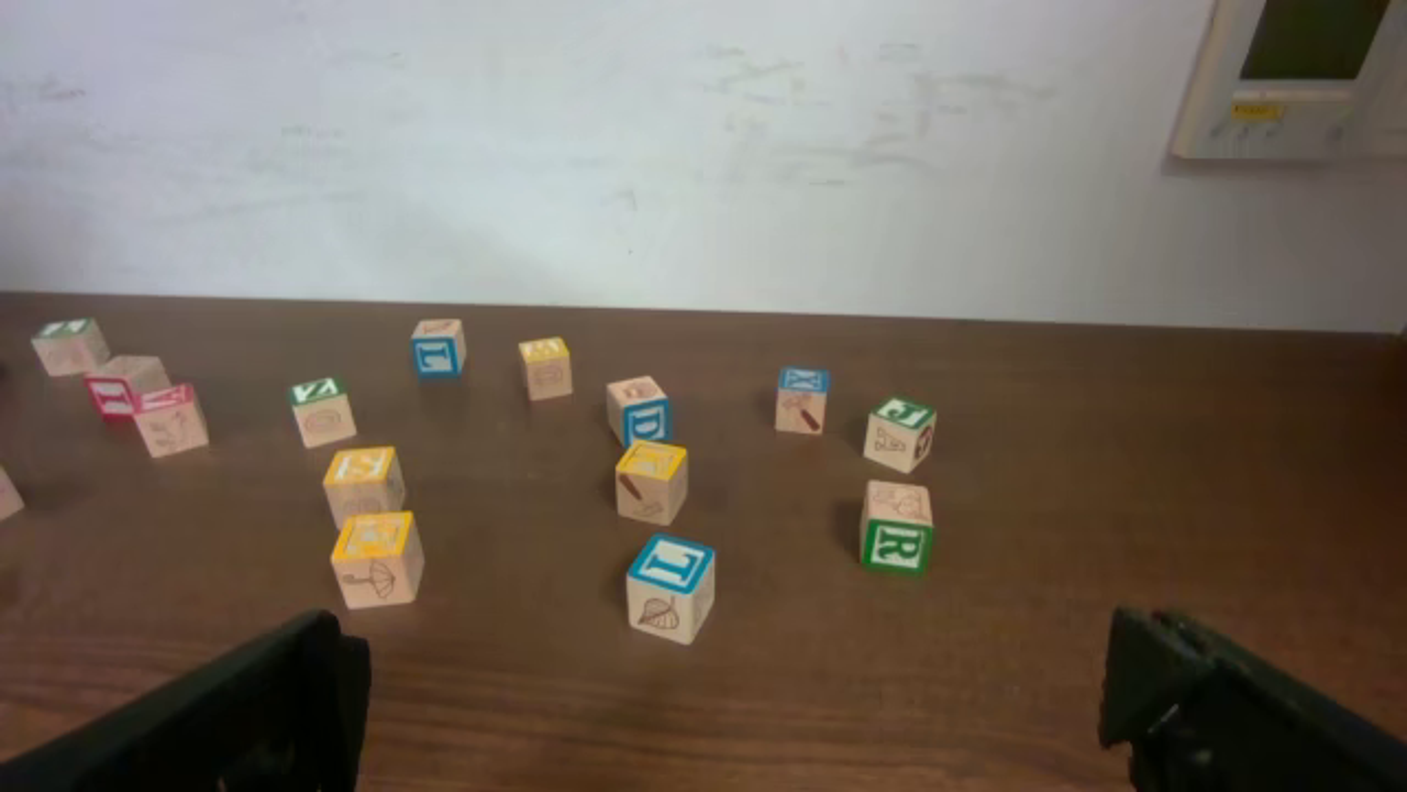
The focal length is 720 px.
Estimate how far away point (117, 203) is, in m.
0.612
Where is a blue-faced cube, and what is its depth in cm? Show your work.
Pixel: (436, 339)
Edge pixels: (438, 320), (438, 377)
Span in pixels = 377 - 320 = 57 px
Real span ~ 4.2 cm
Distance from the camera = focal length * real span / span in pixels = 720 * 4.2 / 57 = 53.1 cm
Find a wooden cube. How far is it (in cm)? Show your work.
Pixel: (379, 557)
Edge pixels: (373, 516), (383, 603)
Span in pixels = sqrt((383 - 373)**2 + (603 - 516)**2) = 88 px
Real span ~ 4.0 cm
Distance from the camera = focal length * real span / span in pixels = 720 * 4.0 / 88 = 32.7 cm
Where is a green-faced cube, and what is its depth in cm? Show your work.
Pixel: (895, 518)
Edge pixels: (892, 570), (903, 485)
Span in pixels = sqrt((903 - 892)**2 + (570 - 485)**2) = 86 px
Real span ~ 4.2 cm
Distance from the camera = focal length * real span / span in pixels = 720 * 4.2 / 86 = 35.2 cm
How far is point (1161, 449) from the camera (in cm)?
45.0
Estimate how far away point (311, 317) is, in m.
0.614
